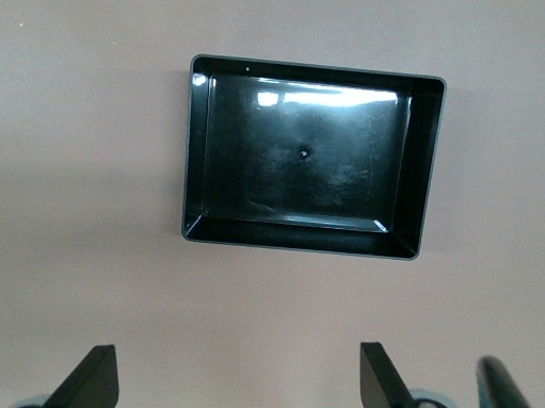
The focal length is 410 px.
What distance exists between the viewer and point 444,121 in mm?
621

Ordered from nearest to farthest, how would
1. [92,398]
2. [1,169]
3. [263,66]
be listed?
1. [92,398]
2. [263,66]
3. [1,169]

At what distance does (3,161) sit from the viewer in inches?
24.73

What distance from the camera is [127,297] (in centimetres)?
67.5

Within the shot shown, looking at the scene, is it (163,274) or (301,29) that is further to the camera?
(163,274)

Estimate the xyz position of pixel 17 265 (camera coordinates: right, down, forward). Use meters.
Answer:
(-0.416, 0.101, 0.663)

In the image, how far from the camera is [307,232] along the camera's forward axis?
0.63 metres

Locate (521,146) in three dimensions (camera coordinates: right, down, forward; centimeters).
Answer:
(37.7, -8.7, 62.6)

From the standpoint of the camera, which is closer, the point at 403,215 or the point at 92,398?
the point at 92,398

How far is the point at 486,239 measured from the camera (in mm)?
656

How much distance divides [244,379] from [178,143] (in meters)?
0.41

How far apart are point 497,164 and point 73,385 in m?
0.66

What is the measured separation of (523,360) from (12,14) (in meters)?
0.97

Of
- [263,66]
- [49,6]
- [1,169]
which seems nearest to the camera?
[263,66]

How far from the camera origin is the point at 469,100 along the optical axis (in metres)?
0.61

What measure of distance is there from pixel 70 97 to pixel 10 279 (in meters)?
0.32

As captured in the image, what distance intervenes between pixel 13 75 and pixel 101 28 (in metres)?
0.15

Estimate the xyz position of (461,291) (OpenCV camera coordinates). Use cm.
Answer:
(30.6, 14.2, 67.3)

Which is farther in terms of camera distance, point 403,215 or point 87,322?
point 87,322

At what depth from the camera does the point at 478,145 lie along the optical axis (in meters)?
0.63

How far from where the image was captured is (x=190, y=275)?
668 mm

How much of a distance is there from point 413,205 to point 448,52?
229mm

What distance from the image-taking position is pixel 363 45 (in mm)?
597
